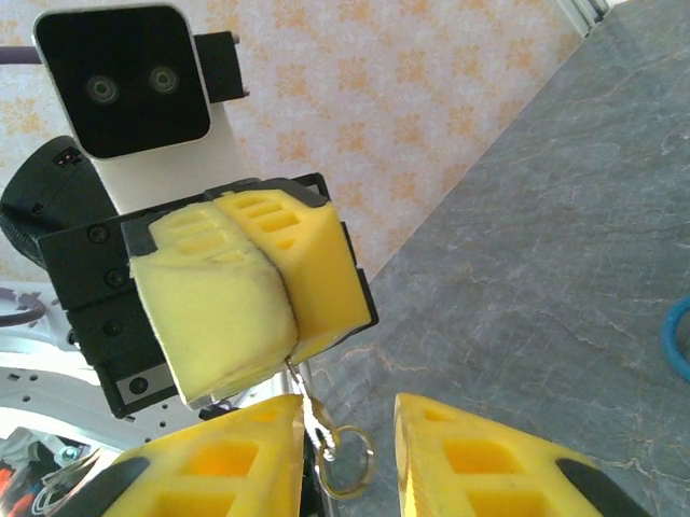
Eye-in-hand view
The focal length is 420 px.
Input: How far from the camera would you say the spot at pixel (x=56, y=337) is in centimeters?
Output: The depth is 27.3cm.
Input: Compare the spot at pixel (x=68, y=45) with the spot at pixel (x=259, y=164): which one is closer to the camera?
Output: Looks like the spot at pixel (x=68, y=45).
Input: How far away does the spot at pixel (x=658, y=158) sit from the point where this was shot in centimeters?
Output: Looks like 38.3cm.
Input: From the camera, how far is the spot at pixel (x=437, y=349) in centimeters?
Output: I'd estimate 45.8cm.
